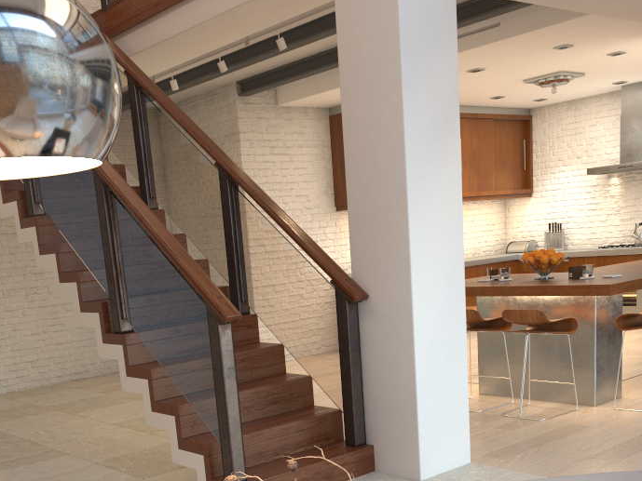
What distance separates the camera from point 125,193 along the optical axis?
4629 mm

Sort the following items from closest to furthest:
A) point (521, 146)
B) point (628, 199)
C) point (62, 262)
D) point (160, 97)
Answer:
point (62, 262)
point (160, 97)
point (628, 199)
point (521, 146)

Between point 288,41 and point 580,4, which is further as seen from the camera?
point 288,41

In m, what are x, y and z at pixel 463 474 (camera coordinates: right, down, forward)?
(0.81, 1.30, 4.49)

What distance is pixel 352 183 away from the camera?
469 centimetres

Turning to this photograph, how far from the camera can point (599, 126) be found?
36.8 feet

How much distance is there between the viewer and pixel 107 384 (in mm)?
8693

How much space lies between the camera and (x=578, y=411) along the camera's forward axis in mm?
5830

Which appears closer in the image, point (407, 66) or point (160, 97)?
point (407, 66)

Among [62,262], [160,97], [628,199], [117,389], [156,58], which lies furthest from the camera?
[628,199]

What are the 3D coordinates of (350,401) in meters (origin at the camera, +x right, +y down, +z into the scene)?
(0.18, 0.92, 4.66)

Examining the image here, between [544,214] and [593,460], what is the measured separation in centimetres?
752

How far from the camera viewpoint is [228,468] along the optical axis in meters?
4.06

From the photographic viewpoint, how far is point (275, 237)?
513cm

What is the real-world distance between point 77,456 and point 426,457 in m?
2.58

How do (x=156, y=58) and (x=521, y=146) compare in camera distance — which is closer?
(x=156, y=58)

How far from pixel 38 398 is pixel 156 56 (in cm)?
366

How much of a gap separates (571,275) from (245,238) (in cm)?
249

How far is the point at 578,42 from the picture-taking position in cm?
777

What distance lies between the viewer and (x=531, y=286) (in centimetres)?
585

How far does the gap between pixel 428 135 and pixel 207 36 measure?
8.11ft

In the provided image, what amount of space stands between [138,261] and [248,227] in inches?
36.0

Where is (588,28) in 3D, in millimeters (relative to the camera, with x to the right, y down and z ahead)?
(2121, -1631, 7249)
